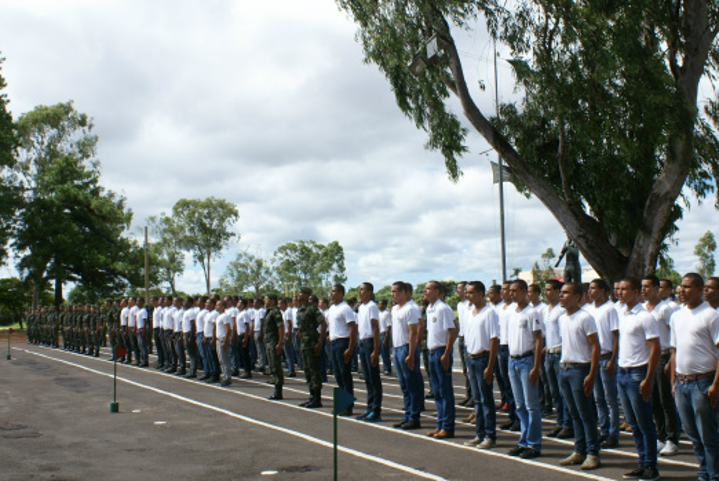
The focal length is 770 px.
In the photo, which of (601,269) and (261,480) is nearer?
(261,480)

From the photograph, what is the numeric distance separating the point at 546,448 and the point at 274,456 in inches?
139

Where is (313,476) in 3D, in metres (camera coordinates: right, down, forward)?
(-0.52, 2.66, 8.72)

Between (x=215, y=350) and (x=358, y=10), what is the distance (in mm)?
10137

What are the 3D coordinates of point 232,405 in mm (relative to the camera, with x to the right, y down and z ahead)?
(-2458, 3190, 14894)

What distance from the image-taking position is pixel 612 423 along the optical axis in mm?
10114

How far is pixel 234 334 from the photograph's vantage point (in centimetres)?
2151

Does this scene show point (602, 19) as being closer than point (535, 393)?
No

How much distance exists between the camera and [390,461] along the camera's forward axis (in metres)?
9.41

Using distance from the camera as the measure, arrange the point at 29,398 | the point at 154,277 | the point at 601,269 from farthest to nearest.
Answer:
the point at 154,277
the point at 601,269
the point at 29,398

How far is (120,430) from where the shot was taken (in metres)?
12.2

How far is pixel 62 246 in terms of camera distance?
179 feet

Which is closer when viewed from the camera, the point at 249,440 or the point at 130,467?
the point at 130,467

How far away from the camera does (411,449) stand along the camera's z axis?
10100 millimetres

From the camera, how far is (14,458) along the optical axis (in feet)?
32.7

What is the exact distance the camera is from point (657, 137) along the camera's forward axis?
18.1m

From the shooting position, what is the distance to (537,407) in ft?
30.9

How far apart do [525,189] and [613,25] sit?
19.6ft

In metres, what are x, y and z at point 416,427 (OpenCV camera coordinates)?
(0.88, 2.90, 11.92)

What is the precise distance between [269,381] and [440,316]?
30.8ft

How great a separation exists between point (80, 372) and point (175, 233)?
58.5 metres

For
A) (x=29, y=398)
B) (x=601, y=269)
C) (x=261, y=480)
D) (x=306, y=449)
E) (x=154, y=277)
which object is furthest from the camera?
(x=154, y=277)

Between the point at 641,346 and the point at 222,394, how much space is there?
10682 millimetres
